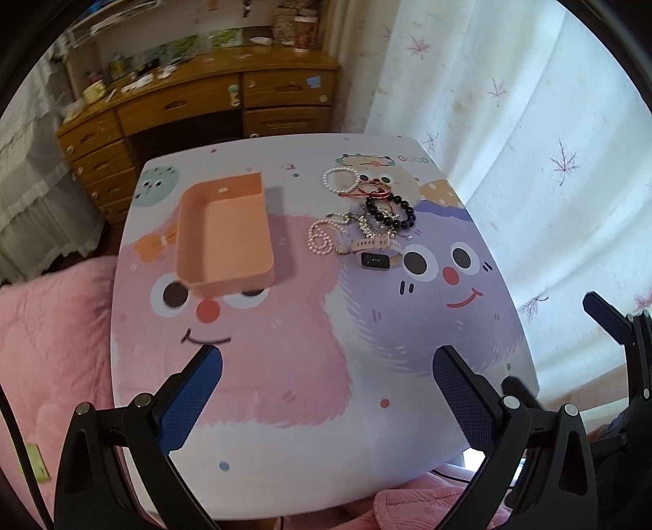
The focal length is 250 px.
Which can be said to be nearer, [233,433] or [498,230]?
[233,433]

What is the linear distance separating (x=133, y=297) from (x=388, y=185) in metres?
0.48

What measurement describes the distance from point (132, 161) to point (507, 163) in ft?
4.02

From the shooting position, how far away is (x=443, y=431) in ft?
0.86

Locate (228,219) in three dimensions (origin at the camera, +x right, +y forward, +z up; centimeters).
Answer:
(-15.0, 36.7, 9.0)

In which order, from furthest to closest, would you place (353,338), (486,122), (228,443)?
(486,122) → (353,338) → (228,443)

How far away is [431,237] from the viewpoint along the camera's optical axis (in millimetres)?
406

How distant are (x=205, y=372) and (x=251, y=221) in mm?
311

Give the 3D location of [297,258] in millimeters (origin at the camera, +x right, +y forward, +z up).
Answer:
(-38, 353, 25)

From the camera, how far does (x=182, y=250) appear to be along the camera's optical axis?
298 mm

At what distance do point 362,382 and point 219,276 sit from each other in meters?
0.23

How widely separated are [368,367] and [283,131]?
921mm

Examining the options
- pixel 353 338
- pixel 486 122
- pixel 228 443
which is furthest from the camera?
pixel 486 122

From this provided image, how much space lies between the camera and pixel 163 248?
33.3cm

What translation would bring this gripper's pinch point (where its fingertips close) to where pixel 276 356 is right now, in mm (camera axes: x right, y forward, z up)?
(-58, 158, -62)

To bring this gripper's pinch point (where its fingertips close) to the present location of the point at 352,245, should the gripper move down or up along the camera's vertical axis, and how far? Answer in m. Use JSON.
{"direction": "up", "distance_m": 0.081}

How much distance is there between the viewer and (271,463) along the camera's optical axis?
8.95 inches

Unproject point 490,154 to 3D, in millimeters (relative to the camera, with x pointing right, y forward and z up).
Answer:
(310, 353, 228)

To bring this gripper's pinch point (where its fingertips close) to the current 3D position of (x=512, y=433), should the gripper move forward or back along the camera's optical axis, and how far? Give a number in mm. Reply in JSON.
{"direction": "back", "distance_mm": 83}

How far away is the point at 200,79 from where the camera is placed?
0.56 meters

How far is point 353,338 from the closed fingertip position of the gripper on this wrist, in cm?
18.9

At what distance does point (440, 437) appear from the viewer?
0.851 feet

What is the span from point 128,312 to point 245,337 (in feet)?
0.62

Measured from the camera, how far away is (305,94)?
2.415 ft

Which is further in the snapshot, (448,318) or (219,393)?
(448,318)

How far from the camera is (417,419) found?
0.27 metres

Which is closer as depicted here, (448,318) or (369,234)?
(448,318)
